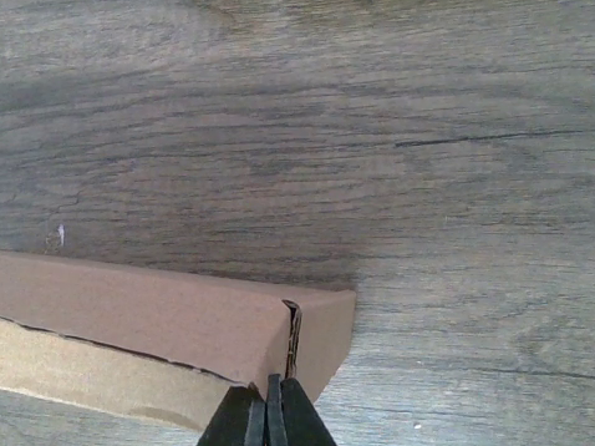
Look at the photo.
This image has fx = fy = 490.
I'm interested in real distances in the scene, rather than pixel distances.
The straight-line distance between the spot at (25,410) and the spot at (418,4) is 30.0 cm.
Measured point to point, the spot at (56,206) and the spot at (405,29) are 21.1 cm apart.
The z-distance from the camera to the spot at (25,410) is 25.8 cm.
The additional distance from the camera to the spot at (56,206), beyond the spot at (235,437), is 20.2 cm.
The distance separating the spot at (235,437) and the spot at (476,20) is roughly 23.0 cm.
